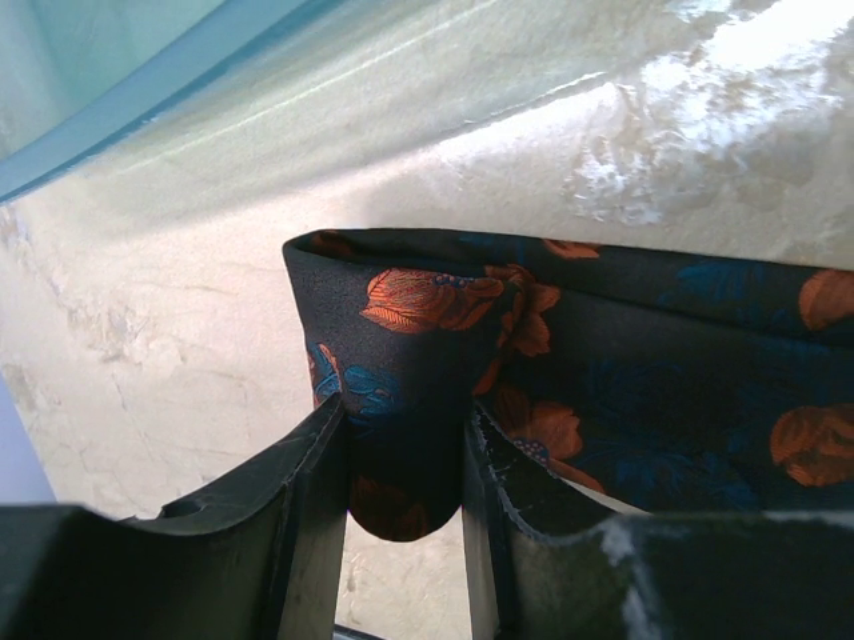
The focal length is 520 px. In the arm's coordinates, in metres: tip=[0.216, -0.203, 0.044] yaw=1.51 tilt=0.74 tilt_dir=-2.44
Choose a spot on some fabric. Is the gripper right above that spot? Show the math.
Fabric: pixel (671, 380)
Where the gripper would land: (467, 366)
Gap right in the picture ≈ 0.064 m
Gap up in the picture ≈ 0.015 m (measured in the arm's xy plane; from this camera angle, the point appears below the landing spot)
Picture right, in the arm's axes = (cos(yaw), sin(yaw)) = (cos(1.51), sin(1.51)) = (0.061, 0.998)
Picture up, in the arm's axes = (-sin(yaw), cos(yaw)) = (-0.998, 0.061)
Move = gap right · picture right + gap up · picture up = 0.064 · (0.061, 0.998) + 0.015 · (-0.998, 0.061) = (-0.011, 0.065) m
Goal = tip + move = (0.216, -0.203) + (-0.011, 0.065) = (0.205, -0.138) m
Length of the move = √((-0.011)² + 0.065²) = 0.066 m
Lined up (within 0.02 m)? 0.066 ≥ 0.02, so no
